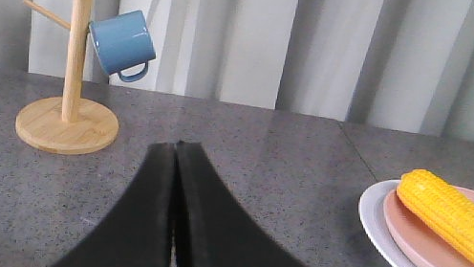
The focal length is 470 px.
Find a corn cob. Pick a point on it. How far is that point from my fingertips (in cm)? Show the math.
Where the fingertips would meet: at (182, 192), depth ≈ 11.7 cm
Corn cob: at (451, 215), depth ≈ 47.2 cm
Ahead = object depth - fingertip depth = 47.2 - 11.7 = 35.5 cm
Right of the fingertips ≈ 27.0 cm
Down from the fingertips ≈ 11.9 cm
Distance = √(ahead² + right² + down²) = √(35.5² + 27.0² + 11.9²) = 46.2 cm
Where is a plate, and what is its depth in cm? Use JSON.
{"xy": [373, 198], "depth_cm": 52.8}
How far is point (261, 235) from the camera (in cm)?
7.4
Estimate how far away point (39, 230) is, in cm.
44.6
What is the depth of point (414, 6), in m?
0.72
